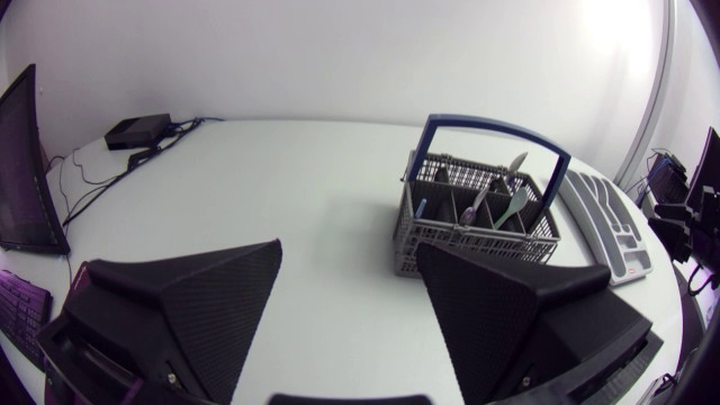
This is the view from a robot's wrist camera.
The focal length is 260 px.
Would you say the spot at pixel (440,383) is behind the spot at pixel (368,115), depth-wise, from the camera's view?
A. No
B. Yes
A. No

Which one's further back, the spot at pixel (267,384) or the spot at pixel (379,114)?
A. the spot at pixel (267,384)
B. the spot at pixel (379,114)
B. the spot at pixel (379,114)

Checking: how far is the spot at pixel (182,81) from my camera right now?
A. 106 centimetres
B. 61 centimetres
B. 61 centimetres

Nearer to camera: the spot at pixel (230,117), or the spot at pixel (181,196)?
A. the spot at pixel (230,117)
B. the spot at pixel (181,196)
B. the spot at pixel (181,196)

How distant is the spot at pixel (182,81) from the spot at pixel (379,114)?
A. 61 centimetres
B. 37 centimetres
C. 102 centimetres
A. 61 centimetres

